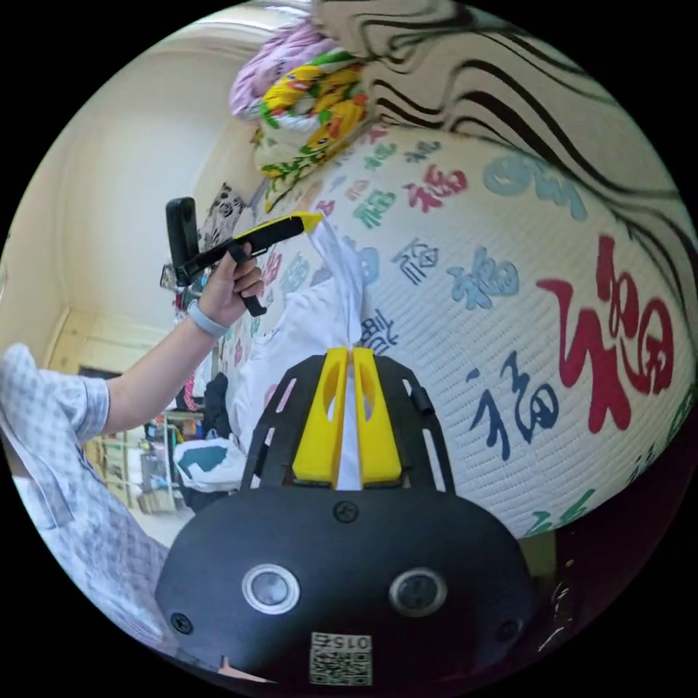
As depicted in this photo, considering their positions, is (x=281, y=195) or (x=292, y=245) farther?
(x=281, y=195)

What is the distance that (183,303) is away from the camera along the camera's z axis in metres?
1.605

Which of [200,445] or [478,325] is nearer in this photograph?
[478,325]

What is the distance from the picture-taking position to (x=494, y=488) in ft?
0.479

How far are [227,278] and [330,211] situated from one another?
34.8 cm

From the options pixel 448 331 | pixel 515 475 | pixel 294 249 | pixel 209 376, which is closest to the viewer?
pixel 515 475

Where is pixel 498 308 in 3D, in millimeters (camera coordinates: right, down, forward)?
(155, -47, 174)

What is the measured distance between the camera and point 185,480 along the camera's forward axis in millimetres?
538

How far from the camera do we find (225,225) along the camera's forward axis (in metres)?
1.201

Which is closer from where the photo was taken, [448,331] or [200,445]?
[448,331]

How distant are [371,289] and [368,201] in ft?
0.713

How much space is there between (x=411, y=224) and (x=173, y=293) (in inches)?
103.80

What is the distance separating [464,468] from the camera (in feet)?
0.567

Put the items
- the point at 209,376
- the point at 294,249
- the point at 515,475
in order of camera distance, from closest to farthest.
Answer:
the point at 515,475
the point at 294,249
the point at 209,376

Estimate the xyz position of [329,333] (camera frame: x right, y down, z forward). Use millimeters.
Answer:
(-29, -36, 346)

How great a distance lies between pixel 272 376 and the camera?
1.579 feet

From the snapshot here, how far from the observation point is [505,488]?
138 millimetres

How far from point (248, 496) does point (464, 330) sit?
0.227m

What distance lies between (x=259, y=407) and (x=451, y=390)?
487 mm

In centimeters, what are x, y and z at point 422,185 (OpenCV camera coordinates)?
(12.5, -27.8, 25.9)

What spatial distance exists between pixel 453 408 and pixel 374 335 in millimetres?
140

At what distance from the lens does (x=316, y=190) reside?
527 millimetres

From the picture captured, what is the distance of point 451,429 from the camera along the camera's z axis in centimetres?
19.2
